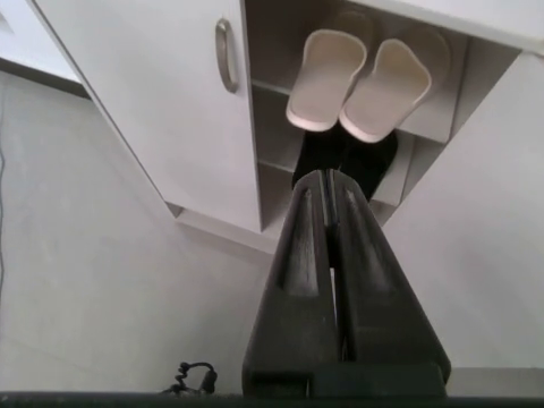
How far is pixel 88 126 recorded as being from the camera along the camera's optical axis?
124.9 cm

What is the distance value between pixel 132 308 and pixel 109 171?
1.417 ft

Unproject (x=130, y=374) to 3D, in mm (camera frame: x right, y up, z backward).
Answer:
(-381, -462, -1025)

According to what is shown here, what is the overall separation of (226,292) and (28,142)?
819 millimetres

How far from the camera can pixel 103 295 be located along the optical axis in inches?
42.95

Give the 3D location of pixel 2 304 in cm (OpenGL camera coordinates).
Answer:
(-76.4, -28.6, -110.0)

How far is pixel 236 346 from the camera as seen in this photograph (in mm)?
1031

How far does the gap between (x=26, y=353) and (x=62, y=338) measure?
9.9 cm

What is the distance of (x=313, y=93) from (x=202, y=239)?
672mm

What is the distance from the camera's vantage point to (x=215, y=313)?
3.471ft

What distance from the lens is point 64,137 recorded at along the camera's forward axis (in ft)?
4.085

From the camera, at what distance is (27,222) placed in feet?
3.772

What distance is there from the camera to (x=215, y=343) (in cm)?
103.6

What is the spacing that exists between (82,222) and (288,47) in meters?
0.857

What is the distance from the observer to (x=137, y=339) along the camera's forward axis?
1052mm

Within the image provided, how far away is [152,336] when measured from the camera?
1.052 m

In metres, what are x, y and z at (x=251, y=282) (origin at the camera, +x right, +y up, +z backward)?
(-0.060, -0.224, -1.059)

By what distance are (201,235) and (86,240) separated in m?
0.334
